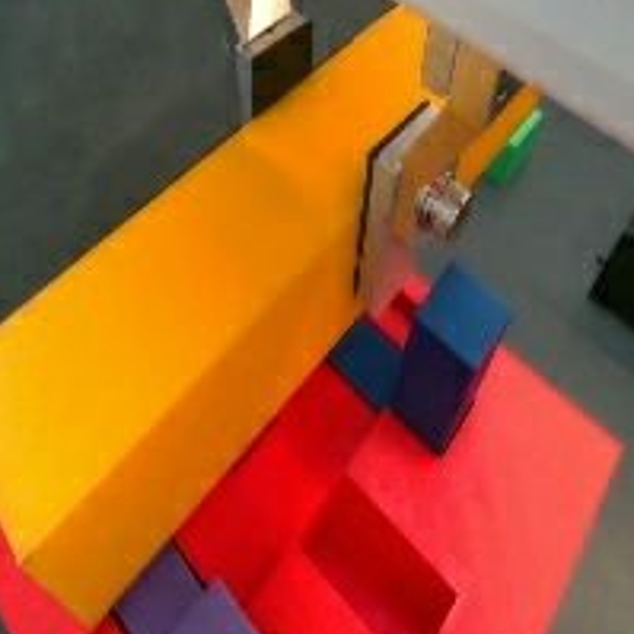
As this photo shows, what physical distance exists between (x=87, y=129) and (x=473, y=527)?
31.0 centimetres

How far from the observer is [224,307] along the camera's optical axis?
10.2 centimetres

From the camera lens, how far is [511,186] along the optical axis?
0.411 m

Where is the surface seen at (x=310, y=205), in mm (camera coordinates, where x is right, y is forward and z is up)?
(-2, 118, 20)

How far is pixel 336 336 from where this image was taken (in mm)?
140

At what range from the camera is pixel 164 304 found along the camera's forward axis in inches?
4.00

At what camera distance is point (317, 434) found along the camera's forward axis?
249 millimetres

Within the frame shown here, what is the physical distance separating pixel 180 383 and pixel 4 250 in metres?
0.286

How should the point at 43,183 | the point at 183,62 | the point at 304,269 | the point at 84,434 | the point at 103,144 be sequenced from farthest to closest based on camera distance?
the point at 183,62, the point at 103,144, the point at 43,183, the point at 304,269, the point at 84,434

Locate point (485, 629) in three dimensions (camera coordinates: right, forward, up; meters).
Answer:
(0.068, 0.203, -0.095)

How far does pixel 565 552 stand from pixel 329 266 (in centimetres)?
16.9

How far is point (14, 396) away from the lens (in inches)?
3.53

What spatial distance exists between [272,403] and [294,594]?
104 millimetres

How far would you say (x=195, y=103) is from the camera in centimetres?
39.3

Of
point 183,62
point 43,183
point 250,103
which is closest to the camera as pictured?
point 250,103

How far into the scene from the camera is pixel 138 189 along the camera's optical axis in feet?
1.199

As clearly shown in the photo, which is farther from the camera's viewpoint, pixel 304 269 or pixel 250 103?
pixel 250 103

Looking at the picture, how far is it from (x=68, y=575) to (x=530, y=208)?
39.0 centimetres

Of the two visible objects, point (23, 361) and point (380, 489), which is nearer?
point (23, 361)

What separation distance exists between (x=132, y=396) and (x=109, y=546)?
0.078 ft

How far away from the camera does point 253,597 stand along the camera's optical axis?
0.212m

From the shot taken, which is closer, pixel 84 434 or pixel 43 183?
pixel 84 434

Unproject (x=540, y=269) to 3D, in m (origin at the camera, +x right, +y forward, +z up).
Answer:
(0.162, 0.370, 0.026)
